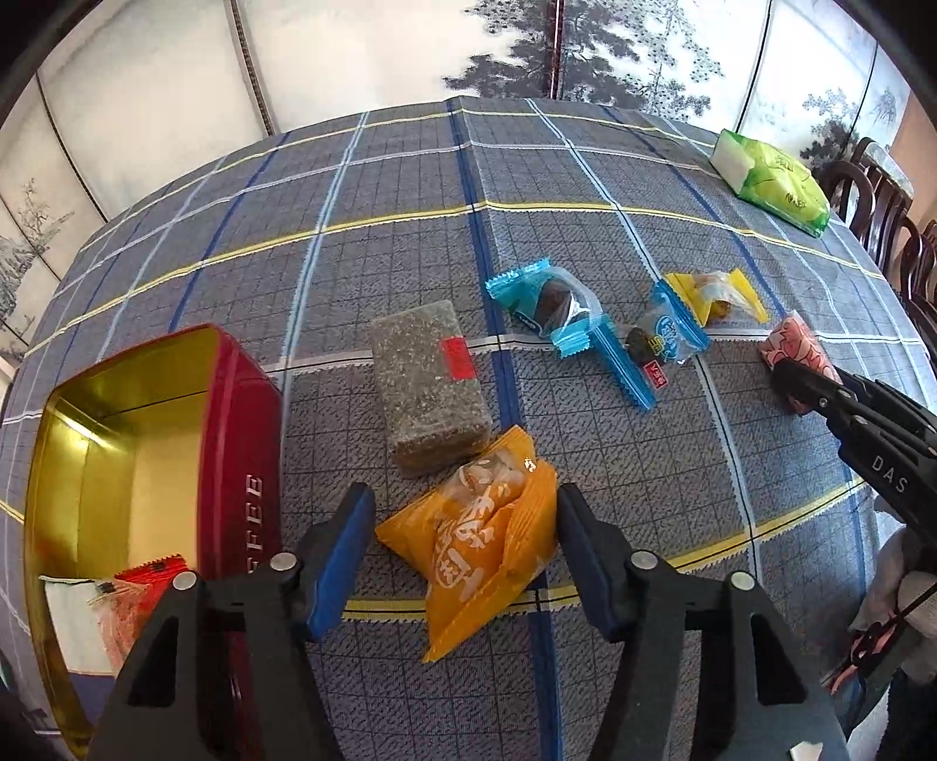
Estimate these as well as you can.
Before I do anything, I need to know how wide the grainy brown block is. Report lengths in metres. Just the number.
0.034

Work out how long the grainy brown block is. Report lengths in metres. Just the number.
0.062

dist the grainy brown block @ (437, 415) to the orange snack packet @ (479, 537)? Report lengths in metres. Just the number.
0.044

